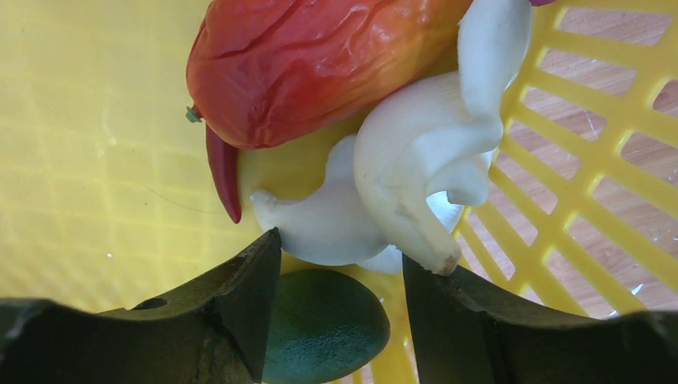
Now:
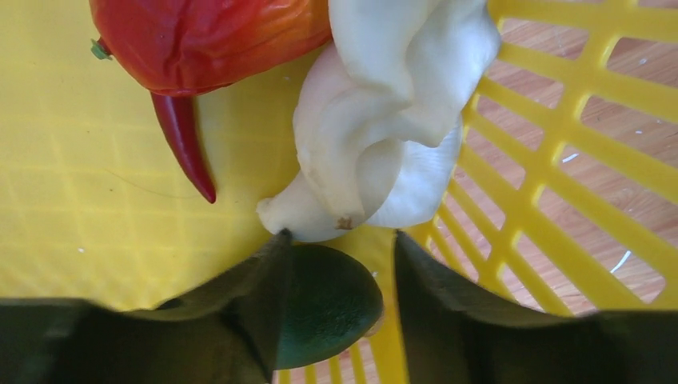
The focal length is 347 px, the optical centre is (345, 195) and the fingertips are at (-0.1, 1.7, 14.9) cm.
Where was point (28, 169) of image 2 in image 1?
[72, 179]
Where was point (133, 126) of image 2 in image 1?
[175, 149]
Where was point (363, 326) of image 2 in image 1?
[370, 354]
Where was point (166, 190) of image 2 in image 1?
[196, 205]
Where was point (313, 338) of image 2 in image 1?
[324, 362]
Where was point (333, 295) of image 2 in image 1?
[345, 323]
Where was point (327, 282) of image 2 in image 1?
[340, 309]
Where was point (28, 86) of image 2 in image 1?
[86, 108]
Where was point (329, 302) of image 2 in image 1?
[340, 329]
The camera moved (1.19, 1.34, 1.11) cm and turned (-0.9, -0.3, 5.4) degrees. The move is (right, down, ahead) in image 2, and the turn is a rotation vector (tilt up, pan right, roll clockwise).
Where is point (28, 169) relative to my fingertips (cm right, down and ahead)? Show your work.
Match in image 1: (72, 179)
Lens distortion: small
With the camera's turn undone = (72, 179) rotated by (0.9, 0.3, -5.4) degrees = (74, 199)
Disparity in x = 74 − 28 = 46 px
Pixels from centre = 74 − 345 = -271 px
Depth = (focal length × move right − pixels from centre × move ahead) ÷ disparity = (347 × 1.19 − (-271) × 1.11) ÷ 46 = (412.93 − (-300.81)) ÷ 46 = 713.74 ÷ 46 = 15.5 cm
Right of the camera ≈ -14.4 cm
Down from the camera ≈ -1.2 cm
Offset = (right, down, depth) − fingertips = (-14.4, -1.2, 15.5) − (-0.1, 1.7, 14.9) = (-14.3, -2.9, 0.6) cm
Would closing now pinch that exact spot? no
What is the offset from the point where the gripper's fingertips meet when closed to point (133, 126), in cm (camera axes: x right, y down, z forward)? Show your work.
Match in image 1: (175, 149)
Lens distortion: small
With the camera's turn undone = (175, 149) rotated by (0.9, 0.3, -5.4) degrees = (173, 160)
Disparity in x = 173 − 133 = 40 px
Pixels from centre = 173 − 345 = -172 px
Depth = (focal length × move right − pixels from centre × move ahead) ÷ disparity = (347 × 1.19 − (-172) × 1.11) ÷ 40 = (412.93 − (-190.92)) ÷ 40 = 603.85 ÷ 40 = 15.1 cm
Right of the camera ≈ -9.4 cm
Down from the camera ≈ -3.0 cm
Offset = (right, down, depth) − fingertips = (-9.4, -3.0, 15.1) − (-0.1, 1.7, 14.9) = (-9.3, -4.7, 0.2) cm
Would closing now pinch that exact spot? no
